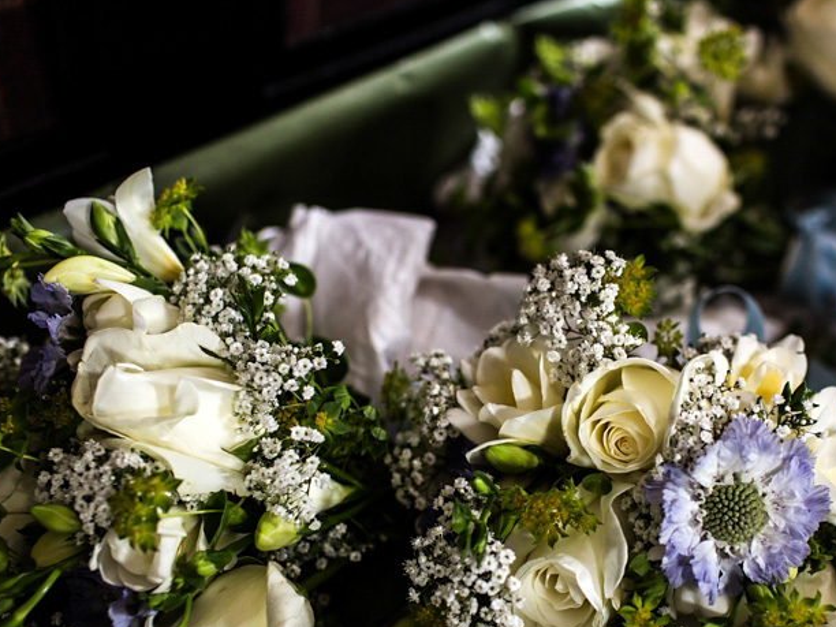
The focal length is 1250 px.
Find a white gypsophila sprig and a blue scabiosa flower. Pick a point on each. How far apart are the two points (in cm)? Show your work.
White gypsophila sprig: pixel (469, 598), depth ≈ 43.6 cm
Blue scabiosa flower: pixel (739, 510), depth ≈ 42.5 cm
Difference in the image plane ≈ 9.8 cm
Depth difference = 43.6 - 42.5 = 1.1 cm
Distance = √(difference in the image plane² + depth difference²) = √(9.8² + 1.1²) = 9.9 cm
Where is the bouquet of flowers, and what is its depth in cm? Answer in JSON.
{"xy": [155, 465], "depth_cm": 42.7}
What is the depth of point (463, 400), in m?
0.467
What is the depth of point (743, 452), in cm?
42.3
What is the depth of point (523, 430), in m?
0.446
